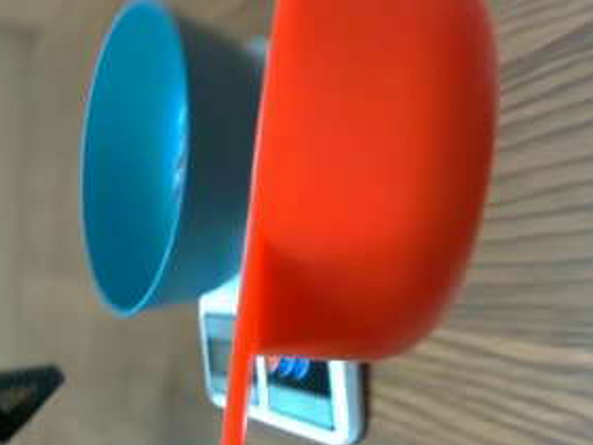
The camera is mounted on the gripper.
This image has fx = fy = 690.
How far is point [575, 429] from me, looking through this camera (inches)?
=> 9.7in
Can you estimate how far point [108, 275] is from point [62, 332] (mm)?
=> 492mm
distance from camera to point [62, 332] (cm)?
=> 84.2cm
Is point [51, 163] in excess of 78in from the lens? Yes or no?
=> No
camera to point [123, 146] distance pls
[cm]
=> 43.4cm
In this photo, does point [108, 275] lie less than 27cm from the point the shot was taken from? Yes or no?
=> No
